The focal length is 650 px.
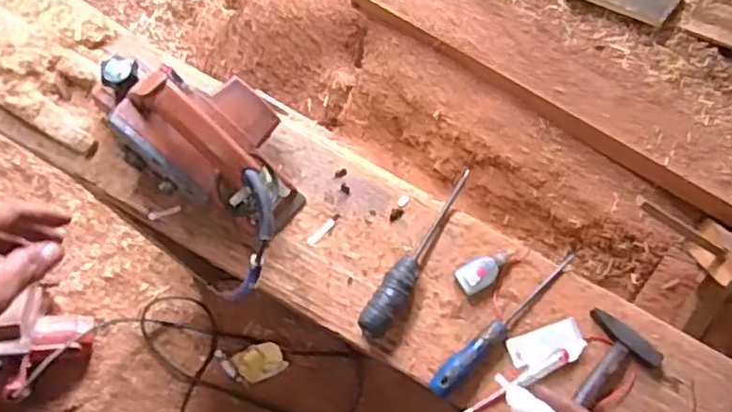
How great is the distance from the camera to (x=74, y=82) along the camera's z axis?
0.873 m

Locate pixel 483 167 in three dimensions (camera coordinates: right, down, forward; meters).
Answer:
(0.176, -0.057, 0.951)

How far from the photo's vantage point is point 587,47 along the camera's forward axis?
3.329ft

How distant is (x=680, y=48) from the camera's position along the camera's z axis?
999mm

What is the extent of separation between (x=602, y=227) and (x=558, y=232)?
6.3 cm

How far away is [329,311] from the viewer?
2.449 ft

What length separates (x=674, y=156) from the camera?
86.5cm

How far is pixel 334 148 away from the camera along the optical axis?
821 millimetres

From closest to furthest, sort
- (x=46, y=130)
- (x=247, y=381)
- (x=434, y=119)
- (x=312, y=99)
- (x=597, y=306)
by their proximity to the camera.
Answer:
(x=597, y=306) → (x=46, y=130) → (x=434, y=119) → (x=312, y=99) → (x=247, y=381)

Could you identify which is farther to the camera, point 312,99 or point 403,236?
point 312,99

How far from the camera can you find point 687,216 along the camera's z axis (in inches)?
35.04

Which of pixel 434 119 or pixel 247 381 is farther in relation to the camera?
pixel 247 381

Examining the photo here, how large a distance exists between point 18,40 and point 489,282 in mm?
672

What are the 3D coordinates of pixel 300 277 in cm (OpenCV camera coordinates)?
(-7.3, 8.3, 76.6)

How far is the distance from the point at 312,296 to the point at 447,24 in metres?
0.488

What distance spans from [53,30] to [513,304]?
2.238 feet

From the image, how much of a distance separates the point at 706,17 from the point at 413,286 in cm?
69.9

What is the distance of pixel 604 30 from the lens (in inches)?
40.71

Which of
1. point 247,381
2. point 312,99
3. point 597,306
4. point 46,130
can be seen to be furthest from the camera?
point 247,381

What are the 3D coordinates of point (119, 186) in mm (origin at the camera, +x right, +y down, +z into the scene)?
(-295, -24, 827)

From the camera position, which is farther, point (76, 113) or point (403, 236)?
point (76, 113)

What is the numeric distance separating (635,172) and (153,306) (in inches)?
39.61

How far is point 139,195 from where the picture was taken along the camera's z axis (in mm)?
824
